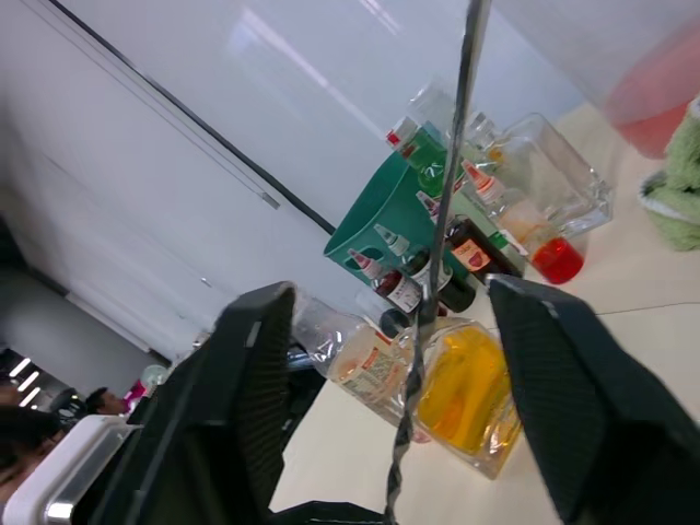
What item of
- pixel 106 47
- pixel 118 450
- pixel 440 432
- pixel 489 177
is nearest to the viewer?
pixel 118 450

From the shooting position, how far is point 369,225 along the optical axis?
0.518m

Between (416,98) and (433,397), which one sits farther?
(416,98)

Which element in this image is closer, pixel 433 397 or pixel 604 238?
pixel 433 397

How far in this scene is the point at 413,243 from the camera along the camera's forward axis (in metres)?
0.525

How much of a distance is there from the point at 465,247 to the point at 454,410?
0.184 metres

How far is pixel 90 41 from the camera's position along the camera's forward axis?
1333 mm

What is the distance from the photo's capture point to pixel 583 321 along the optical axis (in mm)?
72

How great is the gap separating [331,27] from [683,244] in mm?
806

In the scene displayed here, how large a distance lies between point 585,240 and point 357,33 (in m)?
0.666

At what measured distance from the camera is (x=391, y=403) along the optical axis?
38.7 cm

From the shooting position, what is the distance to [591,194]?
1.401ft

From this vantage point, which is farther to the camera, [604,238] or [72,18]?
[72,18]

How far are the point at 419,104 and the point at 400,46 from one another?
1.222ft

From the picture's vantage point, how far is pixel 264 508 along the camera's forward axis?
0.074 meters

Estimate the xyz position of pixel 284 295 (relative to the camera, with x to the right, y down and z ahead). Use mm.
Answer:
(-14, 8, 90)

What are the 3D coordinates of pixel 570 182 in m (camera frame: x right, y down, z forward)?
(0.217, -0.075, 0.421)

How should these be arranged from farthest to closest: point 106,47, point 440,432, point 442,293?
point 106,47 > point 442,293 > point 440,432

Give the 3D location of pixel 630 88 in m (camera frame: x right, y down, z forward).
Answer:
(0.232, -0.141, 0.351)

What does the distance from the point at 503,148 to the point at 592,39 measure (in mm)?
109

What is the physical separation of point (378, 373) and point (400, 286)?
0.164m

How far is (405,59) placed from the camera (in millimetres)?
847

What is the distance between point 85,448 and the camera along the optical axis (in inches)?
5.72
